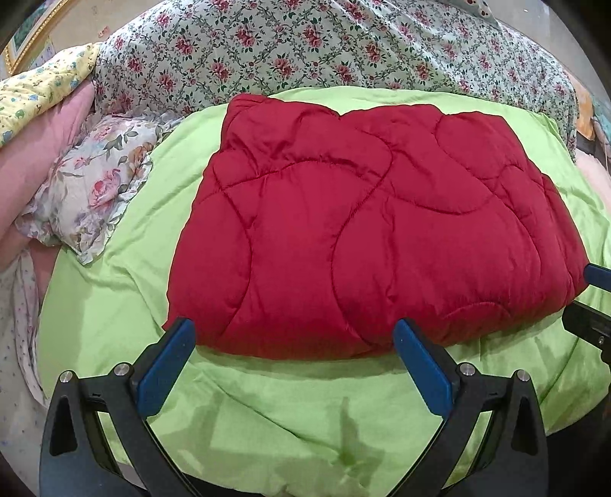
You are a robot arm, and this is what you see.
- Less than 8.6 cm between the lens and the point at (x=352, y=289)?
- nope
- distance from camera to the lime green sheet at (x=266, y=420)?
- 17.5 cm
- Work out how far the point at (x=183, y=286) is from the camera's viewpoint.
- 17.5 cm
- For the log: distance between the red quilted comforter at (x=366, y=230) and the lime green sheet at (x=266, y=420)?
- 18.8 cm
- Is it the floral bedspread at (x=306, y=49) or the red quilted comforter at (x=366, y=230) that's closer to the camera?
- the red quilted comforter
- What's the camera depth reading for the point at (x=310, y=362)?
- 19.9 cm
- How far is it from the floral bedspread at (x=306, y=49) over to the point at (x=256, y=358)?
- 58.6 cm
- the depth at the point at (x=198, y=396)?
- 18.9 cm
